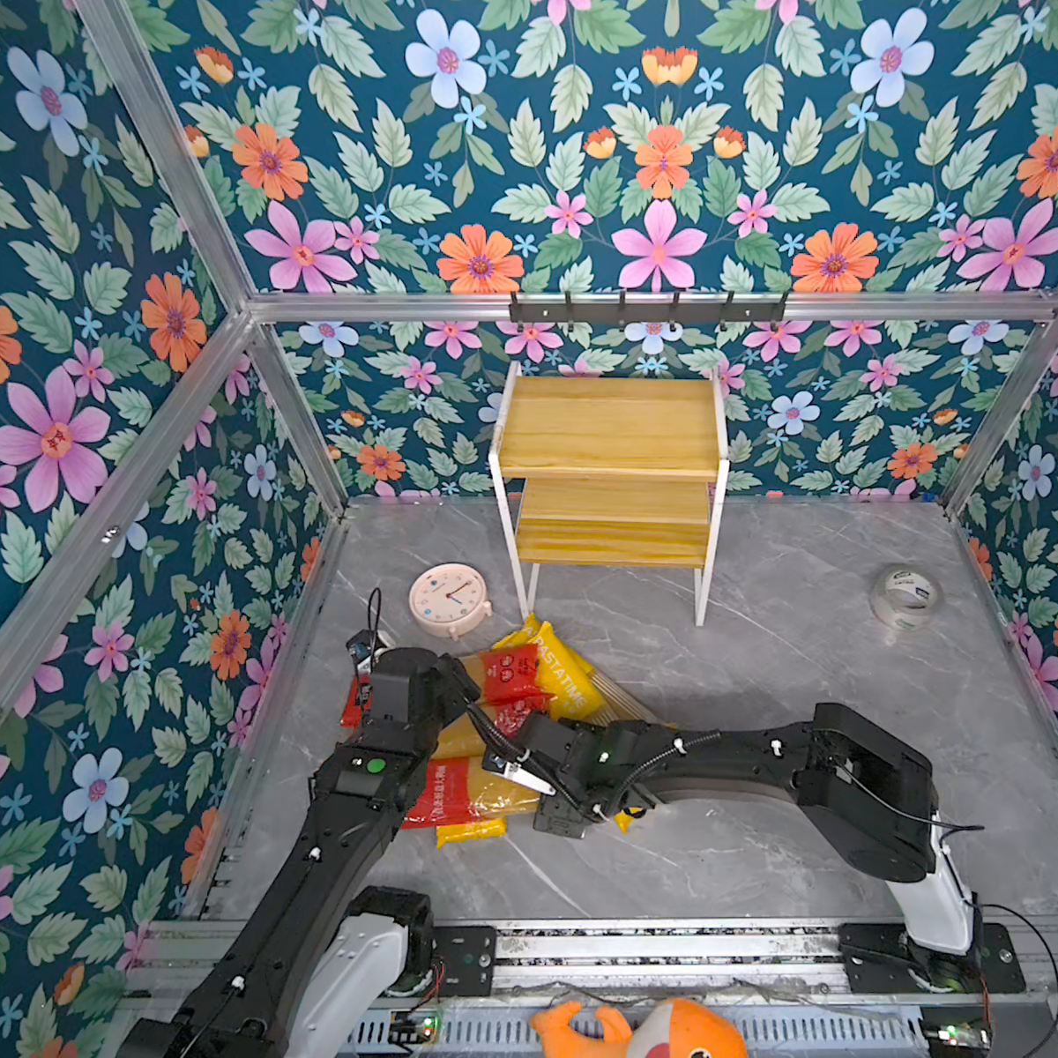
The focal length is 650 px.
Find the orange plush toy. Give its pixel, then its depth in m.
(669, 1028), 0.644 m
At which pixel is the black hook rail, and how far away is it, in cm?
(568, 310), 94.1 cm
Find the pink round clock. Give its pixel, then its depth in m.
(450, 599), 1.057 m
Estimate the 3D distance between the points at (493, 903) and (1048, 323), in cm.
112.0
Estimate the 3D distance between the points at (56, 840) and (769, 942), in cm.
79.0
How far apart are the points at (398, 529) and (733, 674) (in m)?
0.663
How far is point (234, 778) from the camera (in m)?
0.958
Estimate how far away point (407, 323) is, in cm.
99.1
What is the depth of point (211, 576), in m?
0.921
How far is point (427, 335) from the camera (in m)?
1.002
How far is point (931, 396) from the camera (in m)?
1.091
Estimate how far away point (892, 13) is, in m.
0.692
